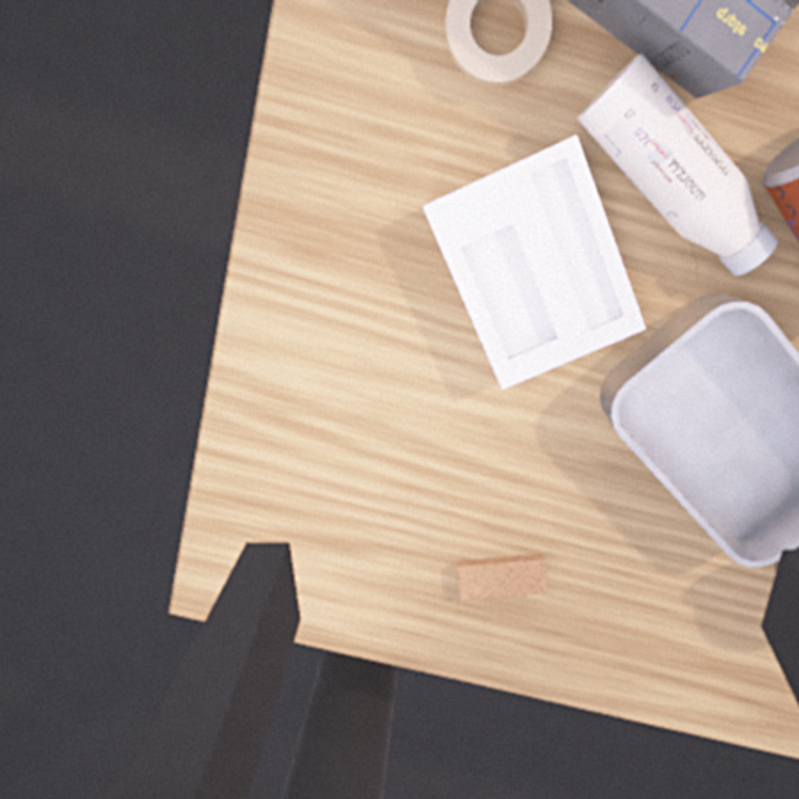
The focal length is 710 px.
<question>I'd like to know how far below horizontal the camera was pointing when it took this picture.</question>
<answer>73 deg</answer>
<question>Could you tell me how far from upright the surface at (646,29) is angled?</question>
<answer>0 deg</answer>
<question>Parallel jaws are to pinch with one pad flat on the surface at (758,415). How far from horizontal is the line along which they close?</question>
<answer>90 deg</answer>
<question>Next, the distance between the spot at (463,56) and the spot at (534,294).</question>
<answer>0.138 m</answer>
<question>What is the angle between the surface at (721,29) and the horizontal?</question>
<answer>0 deg</answer>
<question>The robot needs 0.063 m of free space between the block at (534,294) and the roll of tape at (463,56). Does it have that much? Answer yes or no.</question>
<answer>no</answer>
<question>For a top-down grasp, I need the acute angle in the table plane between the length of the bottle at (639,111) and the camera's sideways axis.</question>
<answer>43 deg</answer>
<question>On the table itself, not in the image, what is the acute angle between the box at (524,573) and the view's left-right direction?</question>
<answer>7 deg</answer>
